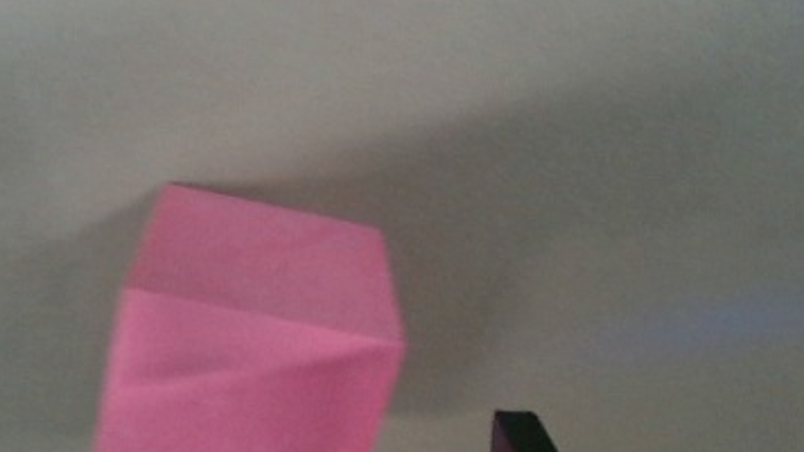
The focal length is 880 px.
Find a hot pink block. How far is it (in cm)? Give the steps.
Location: (247, 378)
Opposite edges: (111, 347), (387, 405)
Size in the image = √((387 − 111)² + (405 − 347)²) = 282 px
Physical size ≈ 6.0 cm
Distance = focal length × physical size ÷ size in the image = 880 × 6.0 ÷ 282 = 18.7 cm
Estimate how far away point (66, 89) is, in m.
0.228
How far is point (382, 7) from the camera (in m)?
0.220
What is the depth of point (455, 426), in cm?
25.4
